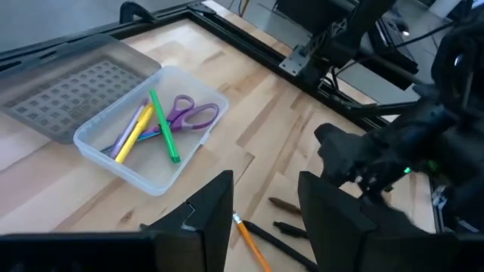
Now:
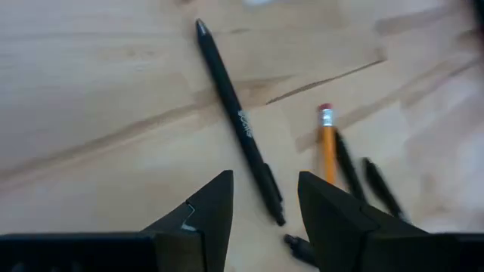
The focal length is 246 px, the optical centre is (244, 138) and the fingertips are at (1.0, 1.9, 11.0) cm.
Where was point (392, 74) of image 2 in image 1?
[263, 160]
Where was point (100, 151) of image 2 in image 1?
out of view
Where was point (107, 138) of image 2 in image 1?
out of view
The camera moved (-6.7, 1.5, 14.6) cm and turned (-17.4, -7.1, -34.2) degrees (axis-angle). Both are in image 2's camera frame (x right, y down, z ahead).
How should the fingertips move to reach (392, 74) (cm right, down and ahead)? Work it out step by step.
Match in image 1: (263, 160)
Lens distortion: small
Corrected for the turn = (263, 160) rotated by (17.4, 7.1, 34.2) degrees = (299, 105)
Disparity in x = 299 - 392 = -93 px
Pixels from centre = 299 - 244 = 55 px
Depth = (focal length * move right - pixels from centre * move ahead) / disparity = (246 * (-6.7) - 55 * 14.6) / (-93) = (-1648.2 - 803) / (-93) = -2451.2 / (-93) = 26.4 cm
Right of the camera ~ 16.1 cm
Down from the camera ~ -7.0 cm
From the fingertips = (right, down, depth) - fingertips = (16.1, -7.0, 26.4) - (1.0, 1.9, 11.0) = (15.1, -8.9, 15.4) cm
Would the fingertips close on that exact spot? no
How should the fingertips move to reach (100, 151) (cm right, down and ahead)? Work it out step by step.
Match in image 1: out of view, so can't triangulate
Depth ~ 12.7 cm
Right of the camera = (x - centre x) * depth / focal length = (100 - 244) * 12.7 / 246 = -7.4 cm
Down from the camera = (y - centre y) * depth / focal length = (151 - 138) * 12.7 / 246 = 0.7 cm
From the fingertips = (right, down, depth) - fingertips = (-7.4, 0.7, 12.7) - (1.0, 1.9, 11.0) = (-8.4, -1.2, 1.7) cm
Would the fingertips close on that exact spot? no
